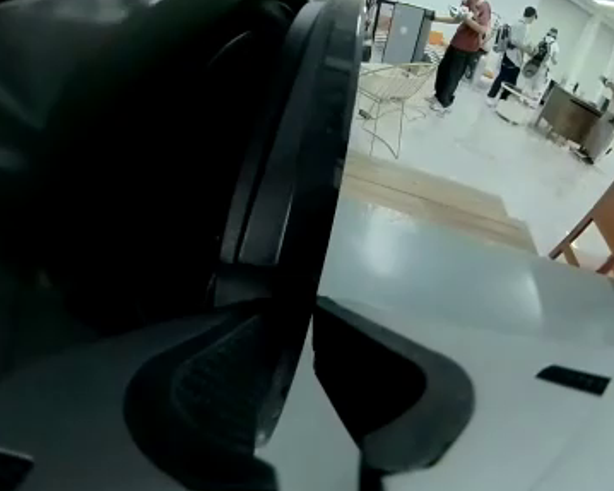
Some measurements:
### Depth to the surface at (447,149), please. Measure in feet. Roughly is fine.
6 feet.

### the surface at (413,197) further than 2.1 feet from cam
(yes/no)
Yes.

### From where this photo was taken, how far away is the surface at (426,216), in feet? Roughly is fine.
4 feet.

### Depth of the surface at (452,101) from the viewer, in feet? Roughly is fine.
9 feet.

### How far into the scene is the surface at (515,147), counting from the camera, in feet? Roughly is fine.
7 feet.

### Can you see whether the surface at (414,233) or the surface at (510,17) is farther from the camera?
The surface at (510,17).

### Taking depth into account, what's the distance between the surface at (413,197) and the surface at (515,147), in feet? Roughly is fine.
7 feet.

